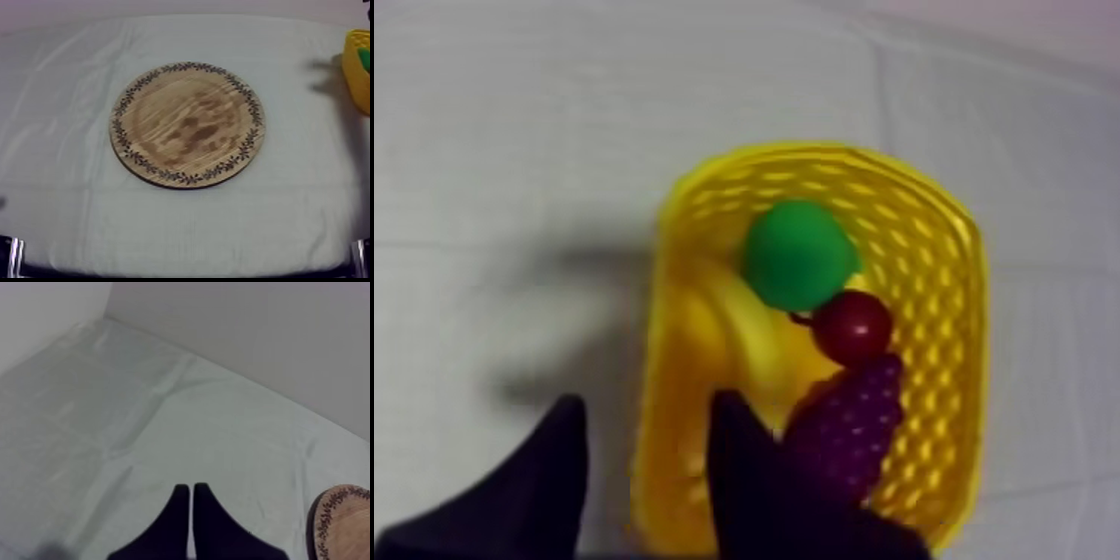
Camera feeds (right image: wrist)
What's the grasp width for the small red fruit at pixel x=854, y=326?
around 1.8 in
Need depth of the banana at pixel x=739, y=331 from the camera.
around 12.9 in
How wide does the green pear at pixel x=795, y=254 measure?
around 2.4 in
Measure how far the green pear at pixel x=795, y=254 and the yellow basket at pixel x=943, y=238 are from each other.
around 3.4 in
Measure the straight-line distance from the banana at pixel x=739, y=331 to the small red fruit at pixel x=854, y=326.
around 2.6 in
